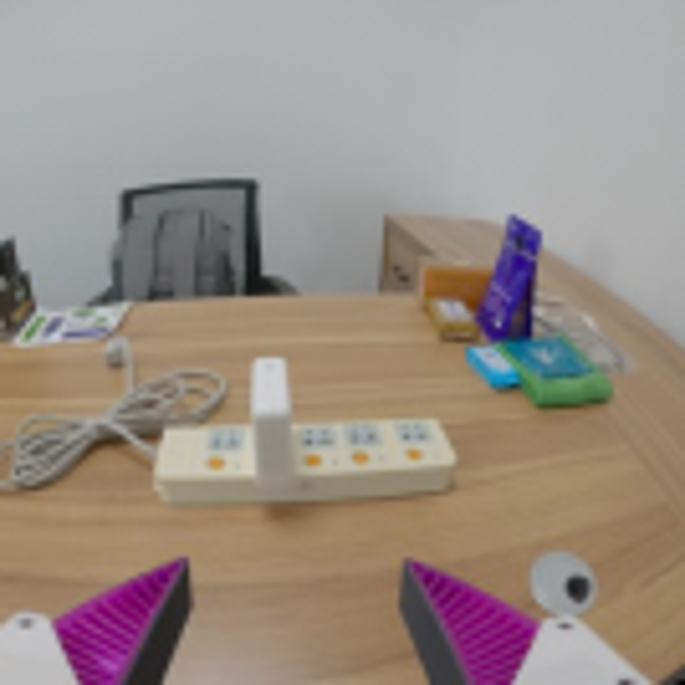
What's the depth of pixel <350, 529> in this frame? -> 13.7 in
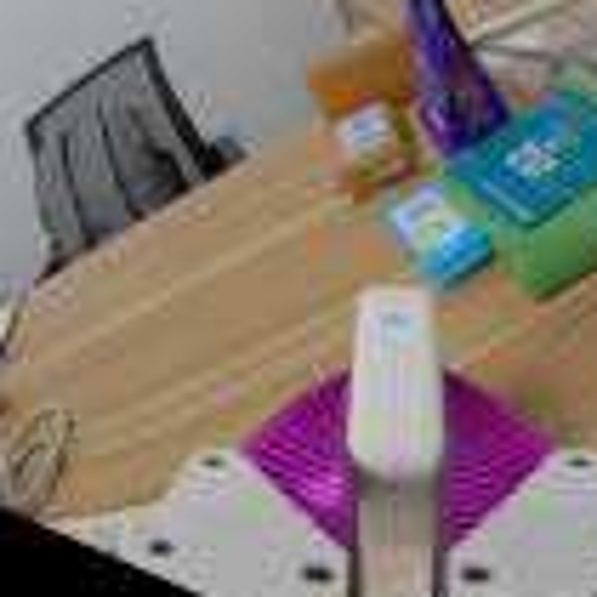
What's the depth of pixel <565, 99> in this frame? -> 12.1 in
